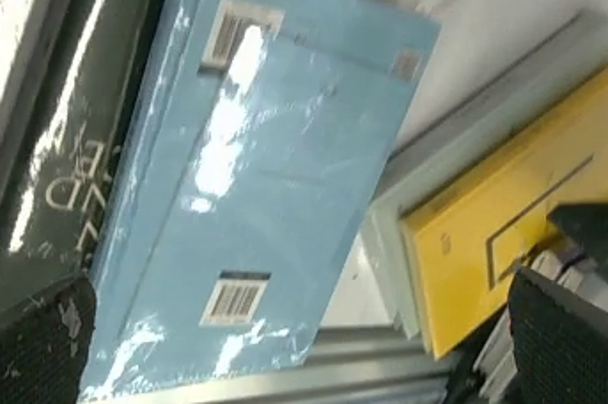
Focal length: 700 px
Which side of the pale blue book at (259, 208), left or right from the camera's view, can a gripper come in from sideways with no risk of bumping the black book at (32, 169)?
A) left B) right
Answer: B
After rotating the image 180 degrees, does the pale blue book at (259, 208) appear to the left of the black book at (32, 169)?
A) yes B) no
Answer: A
